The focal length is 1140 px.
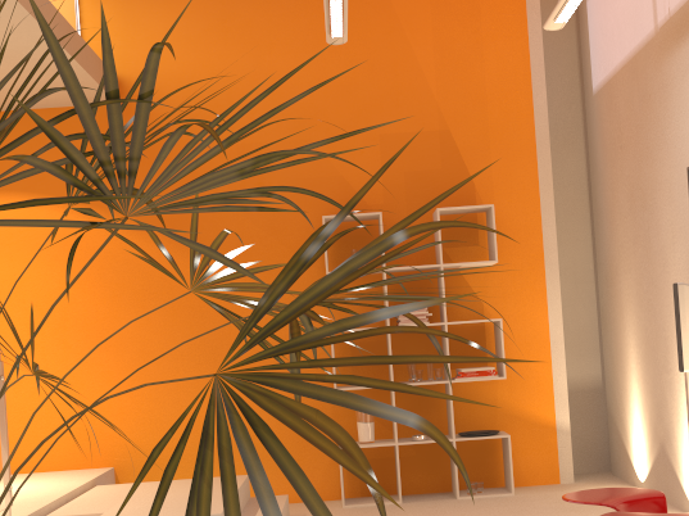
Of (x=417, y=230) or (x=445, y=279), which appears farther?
(x=445, y=279)

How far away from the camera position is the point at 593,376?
863 cm

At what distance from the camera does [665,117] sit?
258 inches

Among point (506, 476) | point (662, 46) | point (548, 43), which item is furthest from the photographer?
point (548, 43)

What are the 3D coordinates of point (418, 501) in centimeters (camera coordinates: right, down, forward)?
(51, 167, 774)

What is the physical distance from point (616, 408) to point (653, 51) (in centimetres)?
270

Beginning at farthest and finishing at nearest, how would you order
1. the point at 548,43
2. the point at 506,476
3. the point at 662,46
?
the point at 548,43 > the point at 506,476 > the point at 662,46

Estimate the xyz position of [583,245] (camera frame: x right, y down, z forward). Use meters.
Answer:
(1.83, -0.09, 8.70)

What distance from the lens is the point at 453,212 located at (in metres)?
8.04

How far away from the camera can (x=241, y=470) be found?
26.5 feet

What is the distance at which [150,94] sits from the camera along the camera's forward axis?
7.31 feet

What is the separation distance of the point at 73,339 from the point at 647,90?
14.0 feet

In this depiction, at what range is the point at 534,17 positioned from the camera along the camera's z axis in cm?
832

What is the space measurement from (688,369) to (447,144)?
3.13 meters

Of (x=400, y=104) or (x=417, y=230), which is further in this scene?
(x=400, y=104)

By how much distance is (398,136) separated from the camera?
325 inches

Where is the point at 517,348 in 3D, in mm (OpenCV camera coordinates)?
(1248, 652, 8152)

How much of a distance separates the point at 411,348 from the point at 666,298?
2.07 metres

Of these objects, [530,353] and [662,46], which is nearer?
[662,46]

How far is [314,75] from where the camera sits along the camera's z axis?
829cm

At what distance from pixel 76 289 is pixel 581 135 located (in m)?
3.96

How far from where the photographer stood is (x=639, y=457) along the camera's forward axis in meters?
7.54

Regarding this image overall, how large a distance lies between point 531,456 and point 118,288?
10.5 feet
